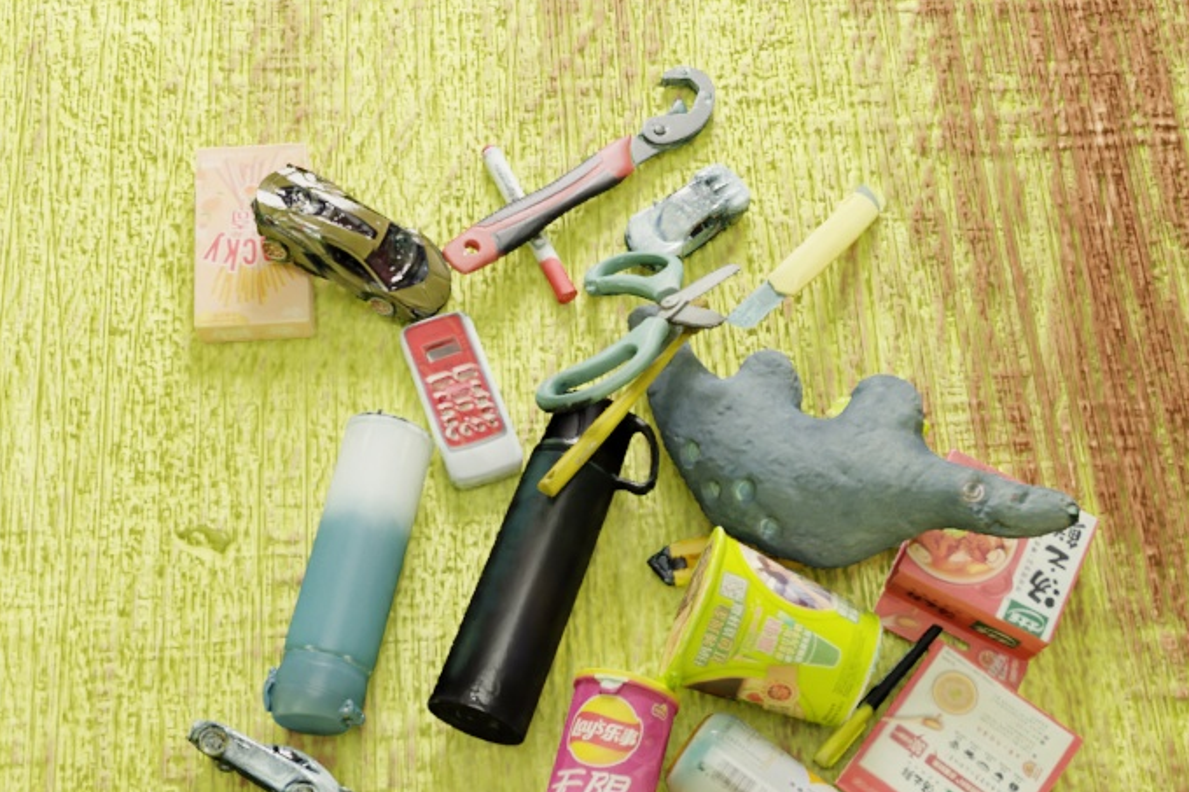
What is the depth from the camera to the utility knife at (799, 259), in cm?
117.0
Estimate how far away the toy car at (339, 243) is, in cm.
117.0
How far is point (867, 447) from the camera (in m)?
1.033
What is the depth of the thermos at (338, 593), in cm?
107.8
